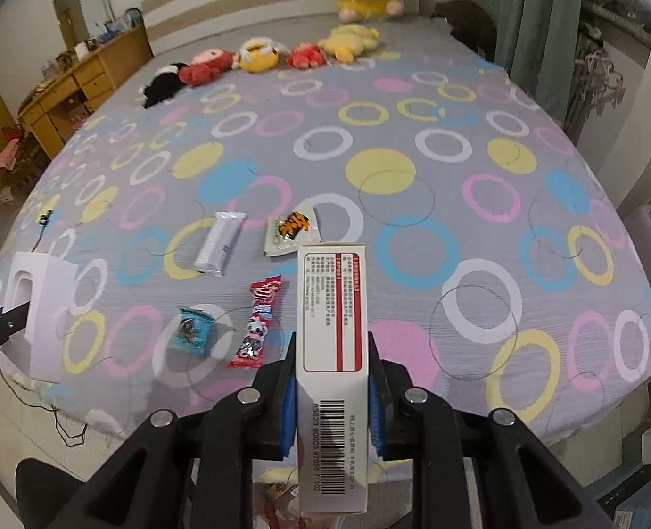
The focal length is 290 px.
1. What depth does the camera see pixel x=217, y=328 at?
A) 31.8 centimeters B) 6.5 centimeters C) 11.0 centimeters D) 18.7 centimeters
A)
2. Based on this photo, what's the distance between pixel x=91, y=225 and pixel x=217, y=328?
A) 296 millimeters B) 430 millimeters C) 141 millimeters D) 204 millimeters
B)
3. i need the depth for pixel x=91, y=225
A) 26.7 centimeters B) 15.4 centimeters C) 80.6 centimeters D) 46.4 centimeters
D)
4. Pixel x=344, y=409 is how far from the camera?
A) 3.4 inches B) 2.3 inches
A)
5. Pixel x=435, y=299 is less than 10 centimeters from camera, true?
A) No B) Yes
A)
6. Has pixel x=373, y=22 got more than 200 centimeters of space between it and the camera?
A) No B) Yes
A)
